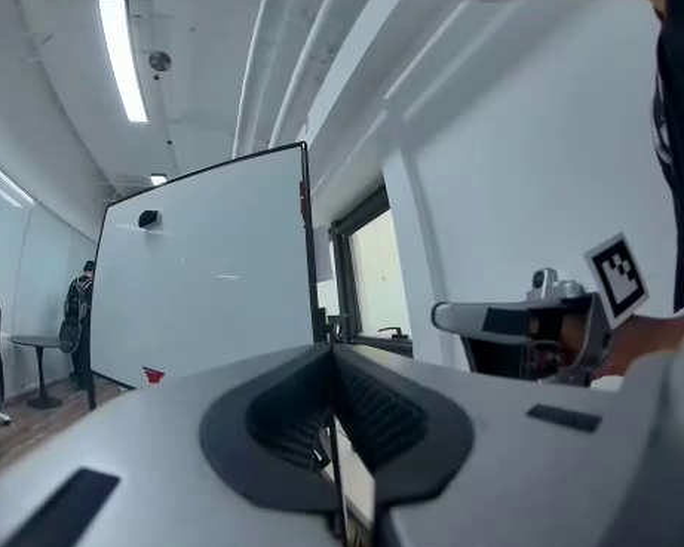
Please estimate how far point (343, 25) lies from the whiteboard @ (202, 272). Use cm. Answer in JSON.
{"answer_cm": 100.7}
How far off is point (528, 178) from point (349, 157)? Use cm. Answer in JSON.
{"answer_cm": 76.9}
From where this photo was taken, how far away is point (131, 294)? Use cm. Answer in JSON.
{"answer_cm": 73.8}
Which one's further back, point (515, 172) or point (343, 25)? Answer in JSON.
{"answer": "point (343, 25)"}
Estimate the camera's range to the whiteboard @ (202, 272). Use cm. Answer in JSON.
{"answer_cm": 69.8}
Please compute the straight-line distance between point (131, 294) and point (206, 237). Use cm. Answer in JSON.
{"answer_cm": 47.1}
Seen from the camera, which is farther off, point (528, 178) or point (343, 122)? Answer in JSON.
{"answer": "point (343, 122)"}
